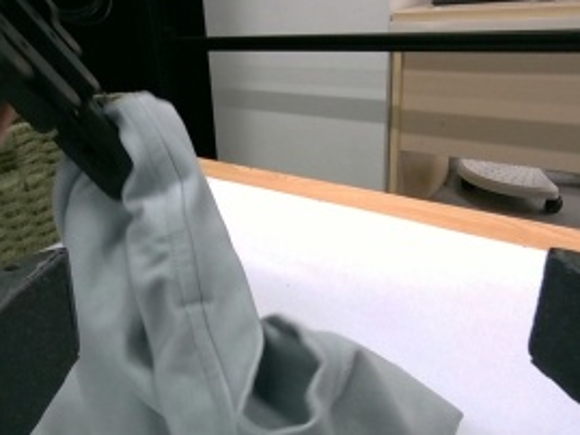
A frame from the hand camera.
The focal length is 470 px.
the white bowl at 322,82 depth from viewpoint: No white bowl in view.
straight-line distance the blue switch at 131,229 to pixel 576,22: Not in frame.
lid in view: No.
